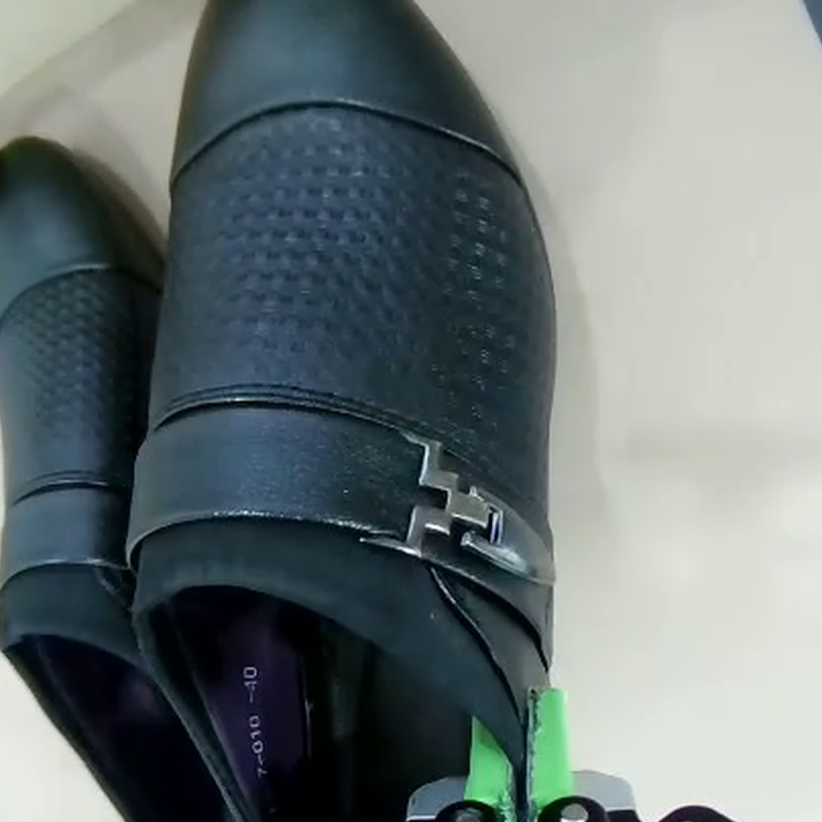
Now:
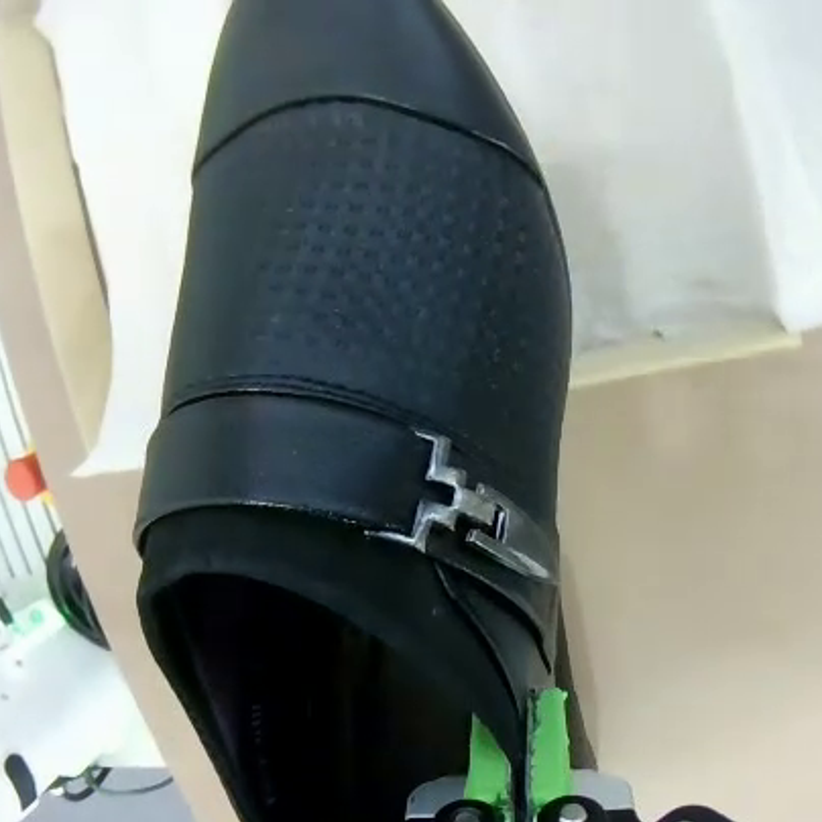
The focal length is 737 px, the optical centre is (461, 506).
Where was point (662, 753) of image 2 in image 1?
hidden
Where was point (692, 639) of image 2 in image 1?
hidden
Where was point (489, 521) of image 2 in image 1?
moved
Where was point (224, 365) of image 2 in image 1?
moved
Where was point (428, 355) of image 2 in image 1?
moved
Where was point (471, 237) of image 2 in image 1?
moved
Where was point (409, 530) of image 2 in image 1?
moved
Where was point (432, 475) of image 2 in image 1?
moved
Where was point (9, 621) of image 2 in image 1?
out of view
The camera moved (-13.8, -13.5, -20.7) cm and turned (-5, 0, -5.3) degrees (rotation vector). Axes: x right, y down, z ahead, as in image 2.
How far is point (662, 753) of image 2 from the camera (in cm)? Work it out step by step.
Same point in image 1: hidden, so can't triangulate
Depth by eye: about 48.5 cm
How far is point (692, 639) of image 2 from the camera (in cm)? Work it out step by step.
Same point in image 1: hidden, so can't triangulate
Depth by eye: about 45.2 cm
